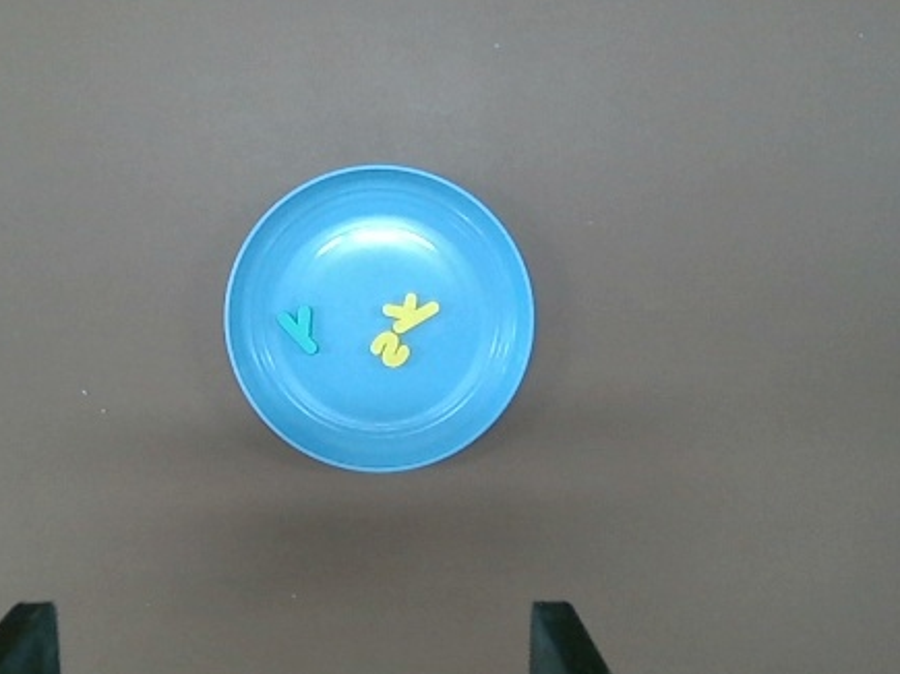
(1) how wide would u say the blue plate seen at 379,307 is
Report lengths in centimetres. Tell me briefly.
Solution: For the blue plate seen at 379,307, the width is 19.6 centimeters.
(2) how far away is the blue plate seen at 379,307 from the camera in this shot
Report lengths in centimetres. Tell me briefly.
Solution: The blue plate seen at 379,307 sits 53.0 centimeters from the camera.
